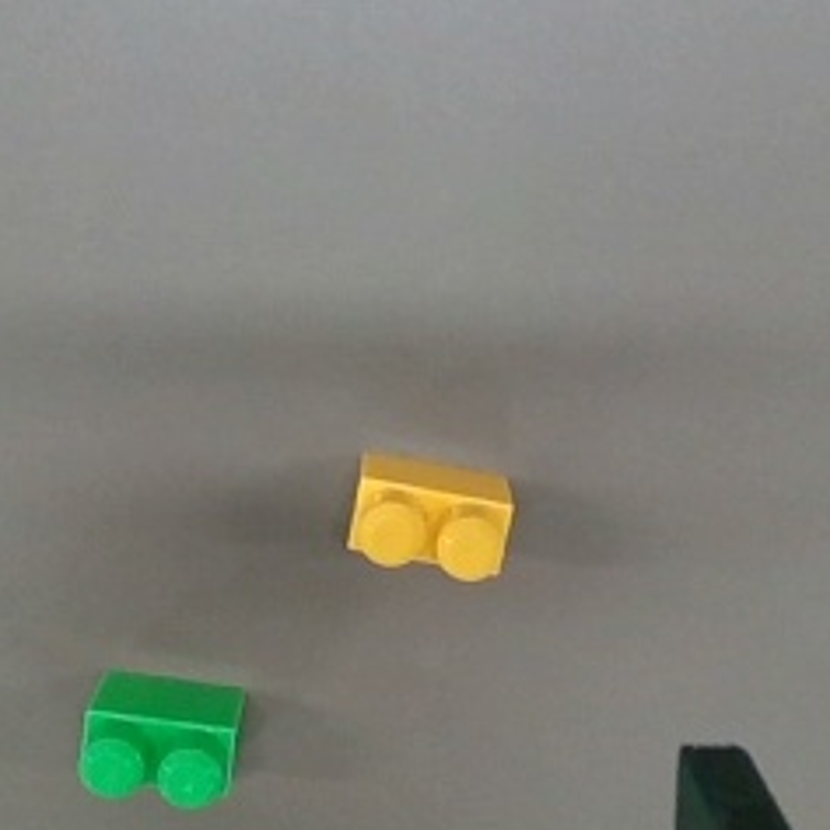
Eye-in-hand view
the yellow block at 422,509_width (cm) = 4
